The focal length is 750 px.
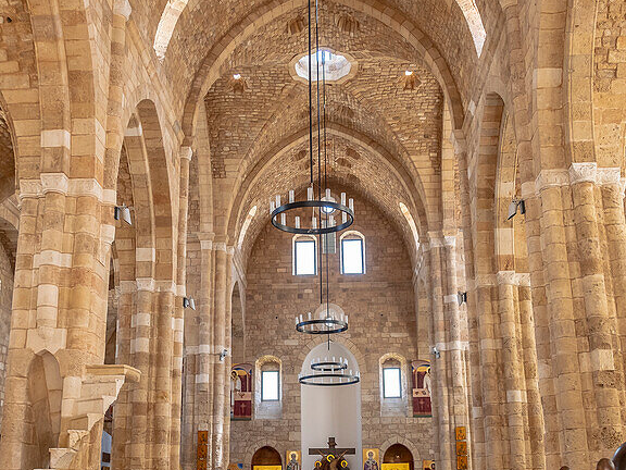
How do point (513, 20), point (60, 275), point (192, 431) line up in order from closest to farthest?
point (60, 275)
point (513, 20)
point (192, 431)

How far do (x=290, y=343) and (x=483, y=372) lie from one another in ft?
52.4

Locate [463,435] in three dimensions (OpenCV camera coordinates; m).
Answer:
(4.30, 5.73, 20.95)

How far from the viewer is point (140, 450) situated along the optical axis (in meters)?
14.9

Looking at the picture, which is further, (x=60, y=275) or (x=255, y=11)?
(x=255, y=11)

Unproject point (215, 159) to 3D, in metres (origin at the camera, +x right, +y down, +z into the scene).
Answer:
(-3.10, -2.37, 23.94)

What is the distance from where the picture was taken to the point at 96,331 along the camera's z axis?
416 inches

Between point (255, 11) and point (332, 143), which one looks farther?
point (332, 143)

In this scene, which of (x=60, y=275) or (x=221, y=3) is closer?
(x=60, y=275)

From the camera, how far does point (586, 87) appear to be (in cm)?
1087

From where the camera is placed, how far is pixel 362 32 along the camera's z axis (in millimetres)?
20152

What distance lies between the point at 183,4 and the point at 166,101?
2.01 metres

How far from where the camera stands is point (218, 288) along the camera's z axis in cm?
2365

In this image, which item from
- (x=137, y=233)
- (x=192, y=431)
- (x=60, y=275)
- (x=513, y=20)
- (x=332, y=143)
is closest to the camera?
(x=60, y=275)

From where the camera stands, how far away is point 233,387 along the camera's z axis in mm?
29594

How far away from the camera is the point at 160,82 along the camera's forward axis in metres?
15.6

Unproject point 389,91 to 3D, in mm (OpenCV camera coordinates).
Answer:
(2300, -4264, 22818)

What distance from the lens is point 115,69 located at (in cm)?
1211

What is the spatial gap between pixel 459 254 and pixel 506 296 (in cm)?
734

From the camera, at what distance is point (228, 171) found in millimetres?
23915

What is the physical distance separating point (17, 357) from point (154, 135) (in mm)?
7084

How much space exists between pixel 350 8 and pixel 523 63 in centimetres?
796

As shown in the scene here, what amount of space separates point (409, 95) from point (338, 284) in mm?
10315
